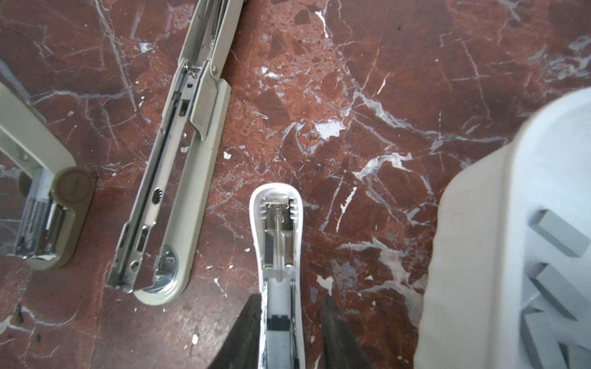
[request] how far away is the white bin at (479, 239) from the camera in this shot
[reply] 9 cm
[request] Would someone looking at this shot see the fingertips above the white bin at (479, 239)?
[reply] no
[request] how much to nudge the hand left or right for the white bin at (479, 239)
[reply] 8 cm right
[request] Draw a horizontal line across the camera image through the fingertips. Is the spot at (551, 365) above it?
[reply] no
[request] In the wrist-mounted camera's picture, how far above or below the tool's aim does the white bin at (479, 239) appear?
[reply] 3 cm up
